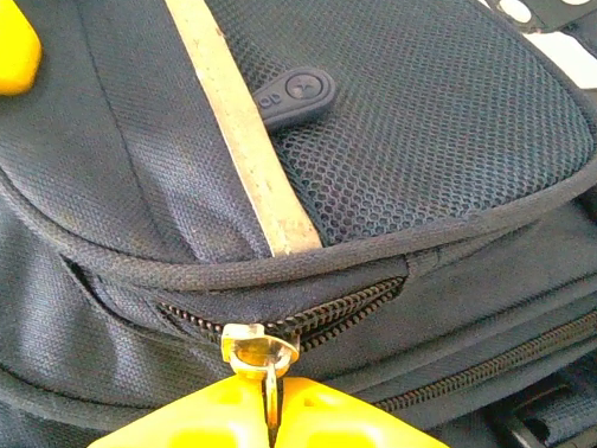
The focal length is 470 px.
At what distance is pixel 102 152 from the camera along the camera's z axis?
9.6cm

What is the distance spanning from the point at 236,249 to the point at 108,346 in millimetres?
33

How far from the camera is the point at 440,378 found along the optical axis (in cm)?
11.8

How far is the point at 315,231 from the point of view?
87 mm

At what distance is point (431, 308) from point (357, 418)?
4.3 cm

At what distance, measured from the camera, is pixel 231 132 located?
0.093 metres

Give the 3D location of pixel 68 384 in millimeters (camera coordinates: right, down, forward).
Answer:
(-46, 32, 90)

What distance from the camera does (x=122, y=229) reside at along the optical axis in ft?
0.283

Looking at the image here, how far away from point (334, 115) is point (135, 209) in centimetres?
4.7

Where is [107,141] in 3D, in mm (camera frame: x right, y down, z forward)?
(-41, -18, 97)

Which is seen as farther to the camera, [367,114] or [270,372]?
[367,114]

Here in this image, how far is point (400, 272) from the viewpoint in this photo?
0.284 feet

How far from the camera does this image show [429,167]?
100mm

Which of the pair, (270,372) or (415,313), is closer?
(270,372)

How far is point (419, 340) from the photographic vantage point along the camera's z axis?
11.0cm

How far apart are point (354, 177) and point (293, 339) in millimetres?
34

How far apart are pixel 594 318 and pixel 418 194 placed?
0.075m

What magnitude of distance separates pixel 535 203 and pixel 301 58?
0.206 ft

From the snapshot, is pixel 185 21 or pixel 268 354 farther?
pixel 185 21

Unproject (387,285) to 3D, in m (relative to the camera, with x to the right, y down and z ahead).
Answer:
(0.016, 0.011, 0.087)

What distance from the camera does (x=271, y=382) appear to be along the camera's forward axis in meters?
0.081
